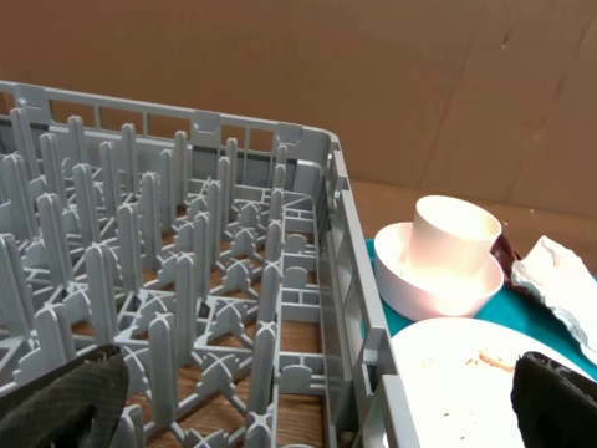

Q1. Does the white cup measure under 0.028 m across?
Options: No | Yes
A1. No

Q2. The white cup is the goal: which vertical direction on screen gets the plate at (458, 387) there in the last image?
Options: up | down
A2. up

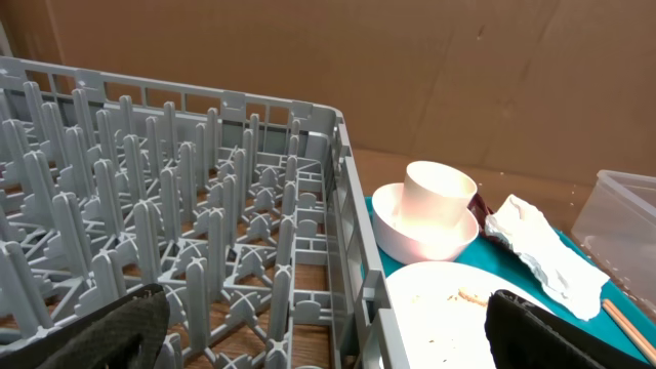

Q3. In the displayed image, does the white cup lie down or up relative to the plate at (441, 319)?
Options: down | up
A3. up

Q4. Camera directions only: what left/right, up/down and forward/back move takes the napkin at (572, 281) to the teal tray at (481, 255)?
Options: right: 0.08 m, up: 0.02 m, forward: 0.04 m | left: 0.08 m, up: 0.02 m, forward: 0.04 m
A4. left: 0.08 m, up: 0.02 m, forward: 0.04 m

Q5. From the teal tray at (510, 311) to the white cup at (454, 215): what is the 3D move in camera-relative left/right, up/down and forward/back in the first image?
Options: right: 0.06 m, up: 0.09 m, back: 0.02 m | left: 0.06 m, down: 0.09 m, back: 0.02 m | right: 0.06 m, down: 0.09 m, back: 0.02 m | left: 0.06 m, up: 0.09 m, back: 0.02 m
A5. left: 0.06 m, up: 0.09 m, back: 0.02 m

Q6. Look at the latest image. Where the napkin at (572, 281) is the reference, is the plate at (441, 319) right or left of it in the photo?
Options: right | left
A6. left

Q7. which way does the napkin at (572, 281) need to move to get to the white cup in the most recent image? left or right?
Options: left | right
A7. left

